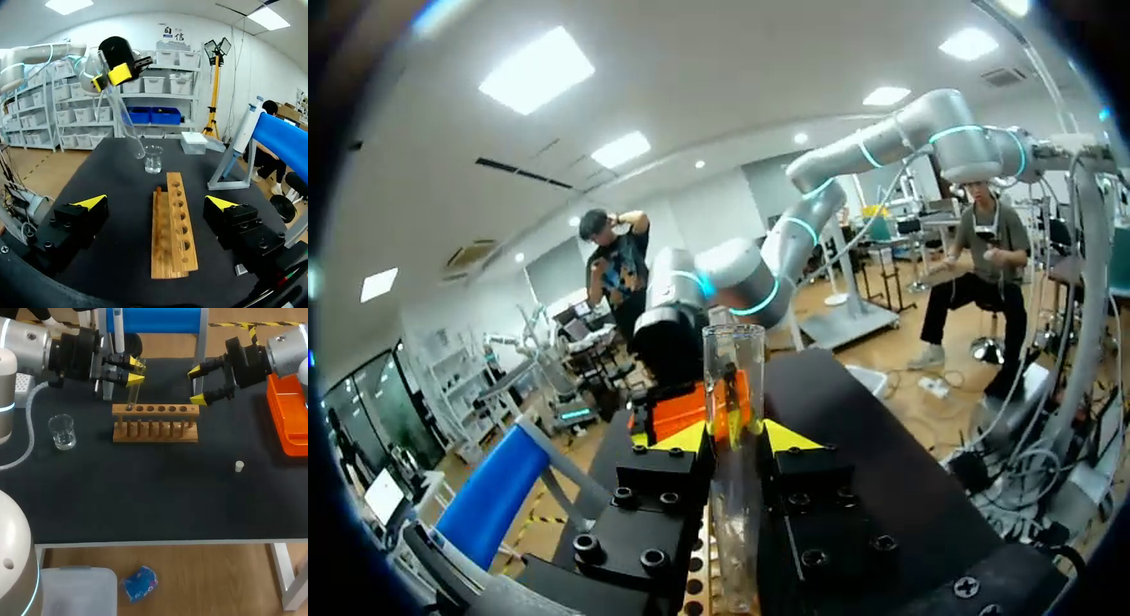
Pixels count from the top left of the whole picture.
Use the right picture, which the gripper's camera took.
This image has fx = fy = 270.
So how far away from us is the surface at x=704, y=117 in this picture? 8.1 ft
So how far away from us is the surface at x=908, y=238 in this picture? 7.3 ft
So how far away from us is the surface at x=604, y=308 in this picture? 16.8 ft
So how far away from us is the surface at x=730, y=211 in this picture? 16.7 ft
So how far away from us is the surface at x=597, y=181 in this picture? 10.1 ft
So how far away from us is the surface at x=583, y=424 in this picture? 7.8 ft
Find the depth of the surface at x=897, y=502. 0.9 ft
